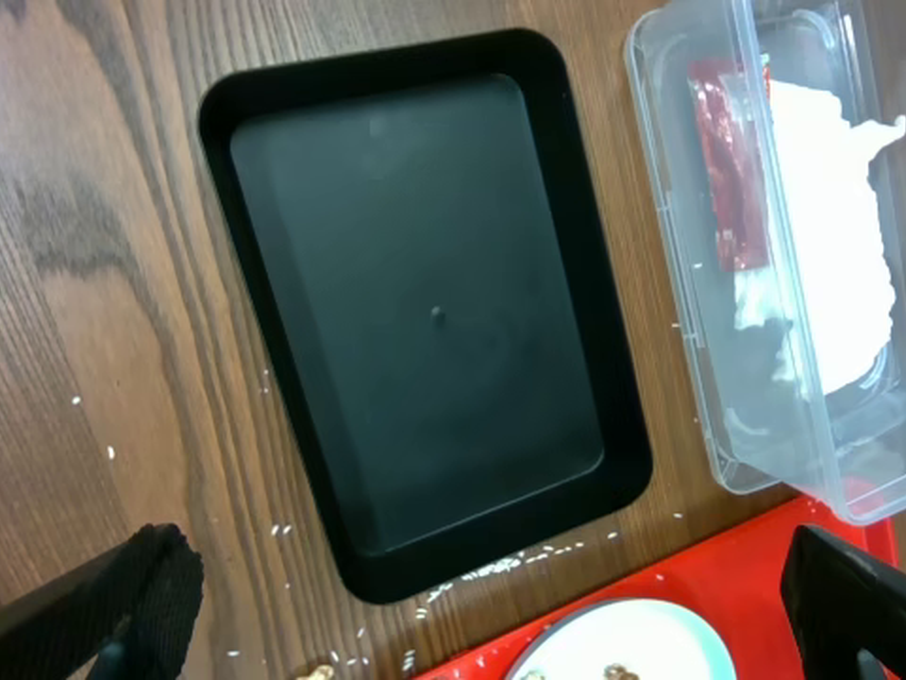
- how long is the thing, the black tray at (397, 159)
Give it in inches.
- 11.3 inches.
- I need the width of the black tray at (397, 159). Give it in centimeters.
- 19.7 centimeters.
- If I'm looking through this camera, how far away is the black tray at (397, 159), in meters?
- 0.342 meters.
